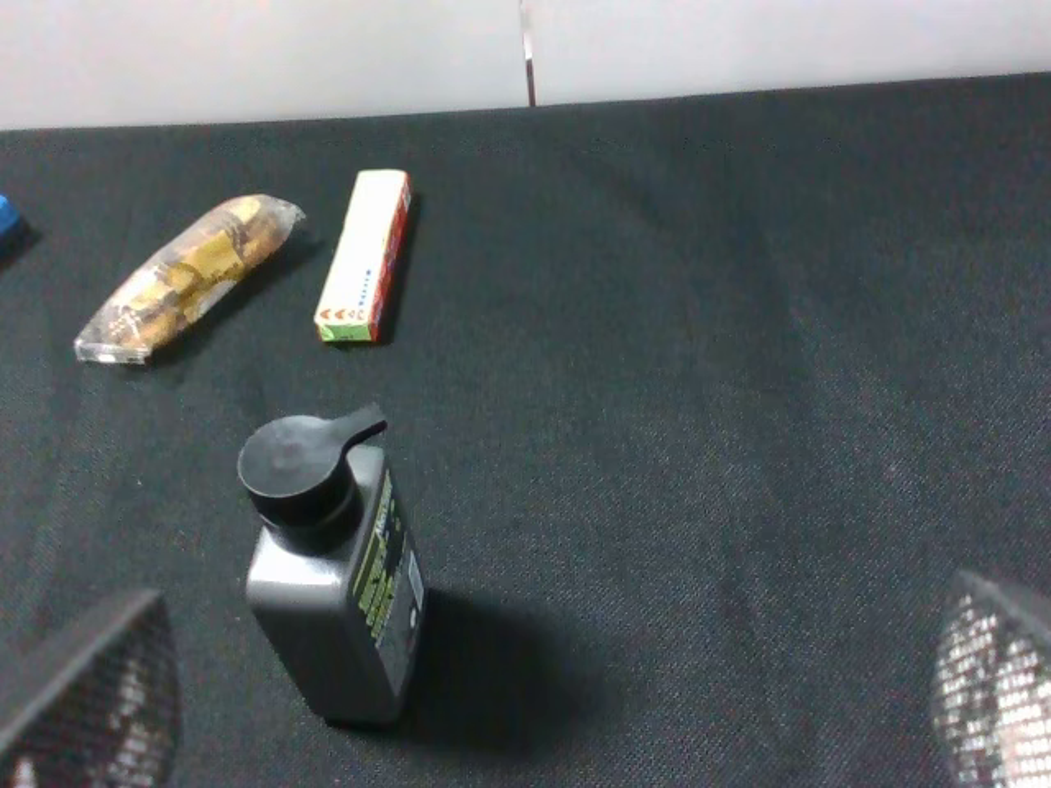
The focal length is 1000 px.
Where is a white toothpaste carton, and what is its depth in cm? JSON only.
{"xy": [355, 291], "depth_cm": 53.2}
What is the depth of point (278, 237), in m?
0.564
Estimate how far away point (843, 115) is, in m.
0.637
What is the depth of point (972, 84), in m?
0.650
